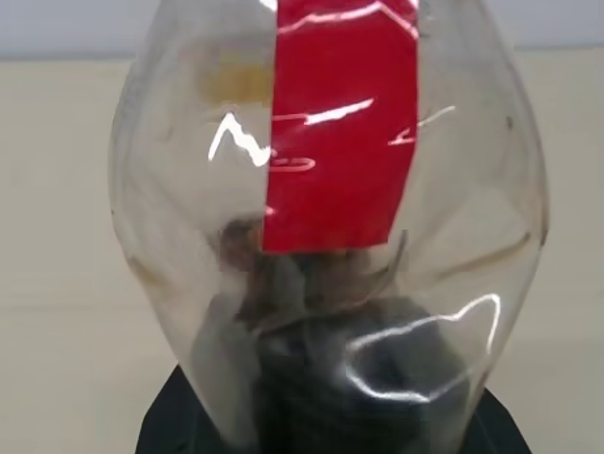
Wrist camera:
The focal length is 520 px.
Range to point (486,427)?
70 millimetres.

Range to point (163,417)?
65 millimetres.

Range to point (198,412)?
66 millimetres.

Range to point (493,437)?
68 millimetres.

